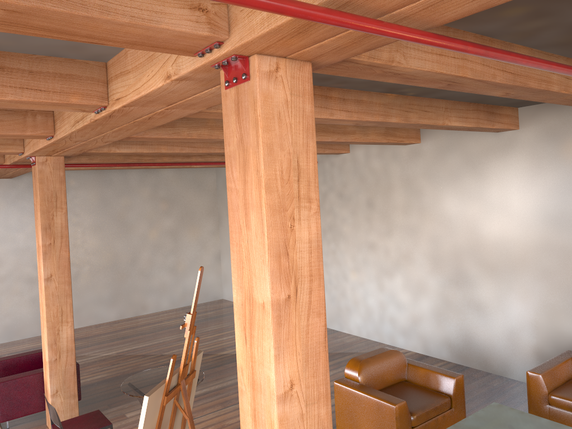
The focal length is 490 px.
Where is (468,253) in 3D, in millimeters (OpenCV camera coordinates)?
(2466, 839, 6669)

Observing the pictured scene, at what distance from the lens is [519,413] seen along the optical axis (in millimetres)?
4153

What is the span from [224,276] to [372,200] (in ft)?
17.4

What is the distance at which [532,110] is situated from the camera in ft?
19.4

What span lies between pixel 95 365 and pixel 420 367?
5.08 m

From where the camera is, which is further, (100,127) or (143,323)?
(143,323)

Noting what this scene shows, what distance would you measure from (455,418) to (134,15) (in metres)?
4.87

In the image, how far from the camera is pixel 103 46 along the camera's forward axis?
273 centimetres

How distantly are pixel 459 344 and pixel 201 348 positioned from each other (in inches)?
161

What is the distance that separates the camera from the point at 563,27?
9.45ft

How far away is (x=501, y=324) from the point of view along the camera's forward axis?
6.34 meters

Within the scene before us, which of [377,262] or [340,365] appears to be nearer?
[340,365]

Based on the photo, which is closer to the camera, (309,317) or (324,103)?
(309,317)

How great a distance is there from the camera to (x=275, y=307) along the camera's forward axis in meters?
1.97

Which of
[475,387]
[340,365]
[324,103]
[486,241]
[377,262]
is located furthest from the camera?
[377,262]

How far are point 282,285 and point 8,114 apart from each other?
319 cm

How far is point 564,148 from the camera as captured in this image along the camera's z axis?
563cm

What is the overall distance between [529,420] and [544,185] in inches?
113

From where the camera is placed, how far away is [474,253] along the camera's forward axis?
21.7ft

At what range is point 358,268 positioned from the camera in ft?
27.4

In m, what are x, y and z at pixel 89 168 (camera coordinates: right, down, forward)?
(-3.43, -0.40, 8.65)

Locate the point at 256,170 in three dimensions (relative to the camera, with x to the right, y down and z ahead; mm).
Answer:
(-120, -84, 1993)

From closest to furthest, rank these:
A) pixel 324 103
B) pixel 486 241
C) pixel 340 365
pixel 324 103, pixel 486 241, pixel 340 365
